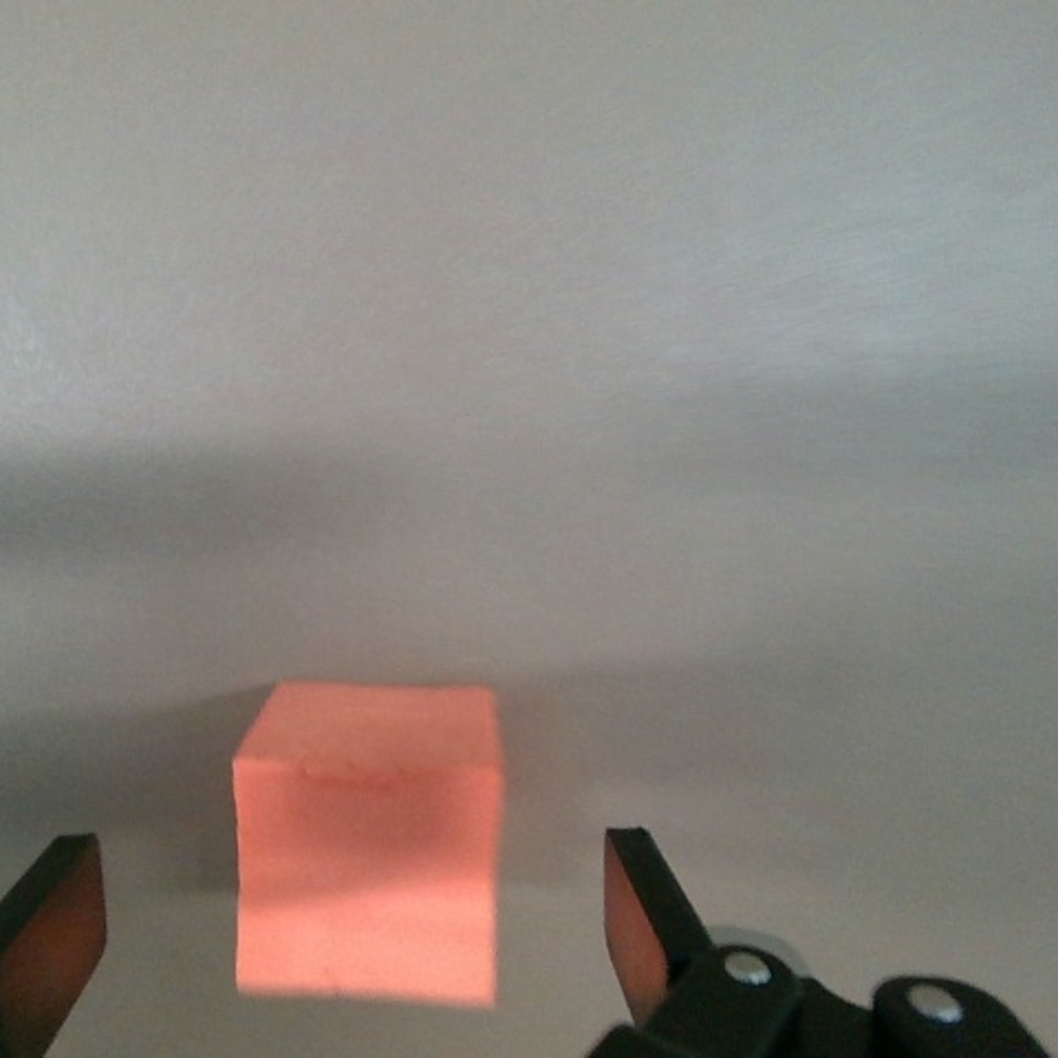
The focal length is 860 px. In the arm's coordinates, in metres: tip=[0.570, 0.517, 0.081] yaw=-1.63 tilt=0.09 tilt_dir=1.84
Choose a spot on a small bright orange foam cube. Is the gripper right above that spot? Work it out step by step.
Small bright orange foam cube: at (369, 843)
Spot straight below the gripper: (370, 790)
Offset right in the picture ≈ 0.000 m
Offset up in the picture ≈ -0.012 m
Picture right, in the arm's axes = (cos(yaw), sin(yaw)) = (cos(-1.63), sin(-1.63)) = (-0.059, -0.998)
Picture up, in the arm's axes = (-sin(yaw), cos(yaw)) = (0.998, -0.059)
Move = offset right · picture right + offset up · picture up = 0.000 · (-0.059, -0.998) + (-0.012) · (0.998, -0.059) = (-0.012, 0.001) m
Goal = tip + move = (0.570, 0.517) + (-0.012, 0.001) = (0.558, 0.518) m
Length of the move = √((-0.012)² + 0.001²) = 0.012 m
Lined up (within 0.02 m)? 0.012 < 0.02, so yes
